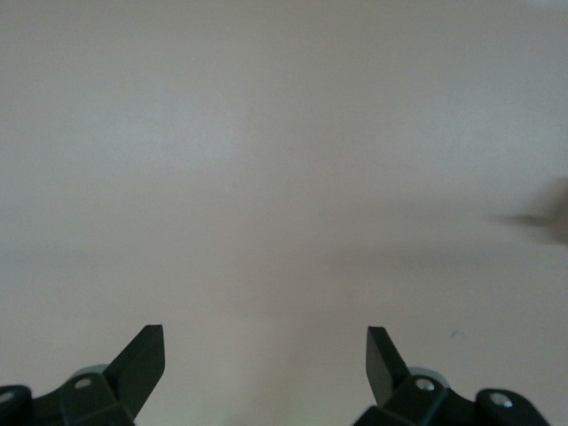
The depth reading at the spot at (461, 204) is 596 mm.
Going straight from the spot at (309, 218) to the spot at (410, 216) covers 177 mm.
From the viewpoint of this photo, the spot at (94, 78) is 578 mm away.
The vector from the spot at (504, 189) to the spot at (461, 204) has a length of 76 mm.
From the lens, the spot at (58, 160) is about 600 mm away.
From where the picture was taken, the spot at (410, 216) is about 601 mm away.
